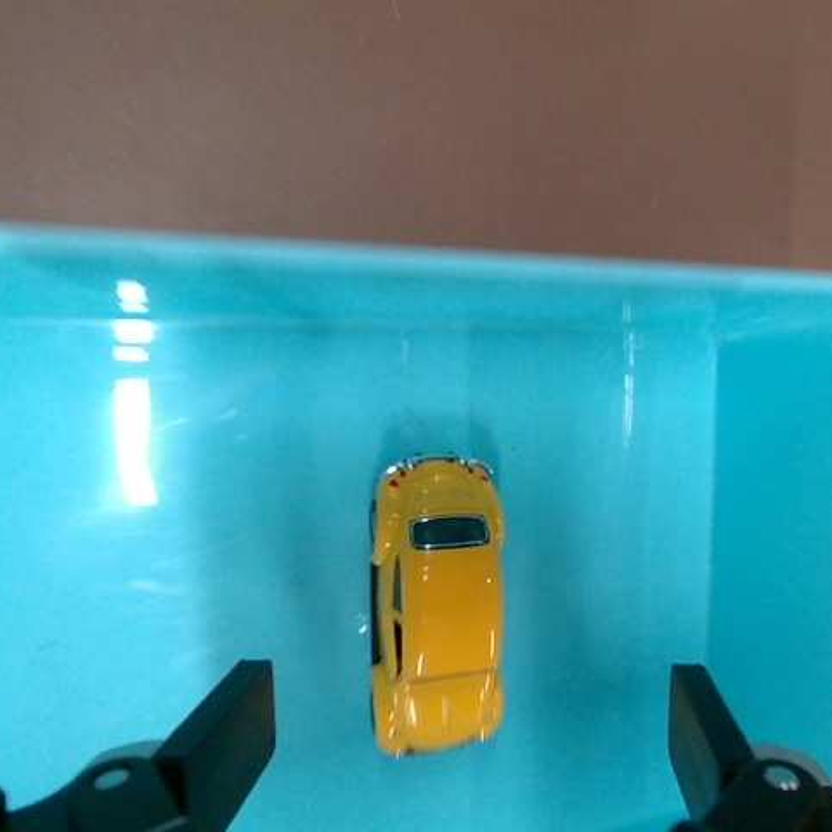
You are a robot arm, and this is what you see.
how long is the yellow beetle car actually, not in the image
Answer in cm. Write numbers in words.
Answer: Nine centimetres.
From the camera's point of view, is the yellow beetle car or the teal bin farther away?
Answer: The teal bin.
What width must the gripper clear to close on the yellow beetle car, in cm? Write numbers in words.
Answer: Four centimetres.
